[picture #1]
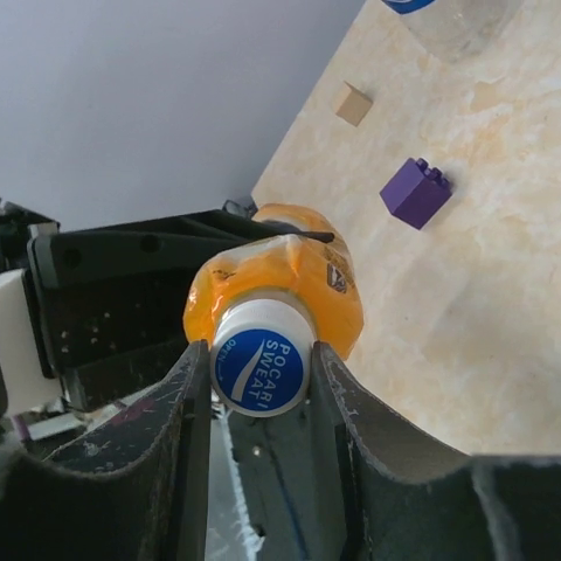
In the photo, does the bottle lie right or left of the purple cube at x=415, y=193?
left
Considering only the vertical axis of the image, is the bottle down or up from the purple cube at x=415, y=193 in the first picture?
down
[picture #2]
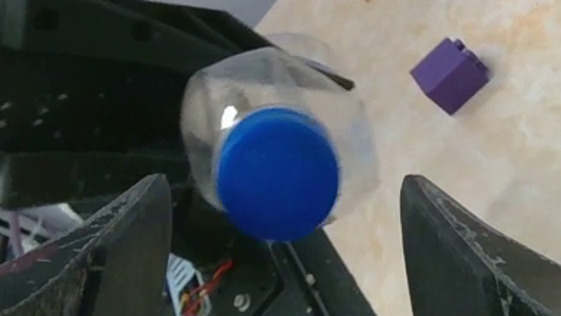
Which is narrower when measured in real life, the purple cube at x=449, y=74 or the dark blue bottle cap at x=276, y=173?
dark blue bottle cap
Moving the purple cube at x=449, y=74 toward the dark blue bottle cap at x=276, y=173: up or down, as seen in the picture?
down
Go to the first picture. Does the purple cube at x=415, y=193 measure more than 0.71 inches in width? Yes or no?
Yes.
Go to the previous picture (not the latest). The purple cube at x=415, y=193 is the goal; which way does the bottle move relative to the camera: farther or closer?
farther
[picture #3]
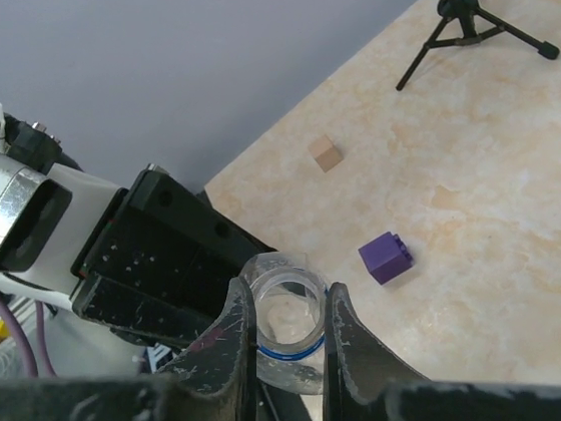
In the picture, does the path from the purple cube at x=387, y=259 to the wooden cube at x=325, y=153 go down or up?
up
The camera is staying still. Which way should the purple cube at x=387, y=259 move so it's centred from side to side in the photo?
left
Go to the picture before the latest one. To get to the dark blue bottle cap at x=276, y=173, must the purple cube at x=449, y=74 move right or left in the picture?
left
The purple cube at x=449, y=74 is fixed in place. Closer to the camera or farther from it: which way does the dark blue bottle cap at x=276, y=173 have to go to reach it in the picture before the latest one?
farther
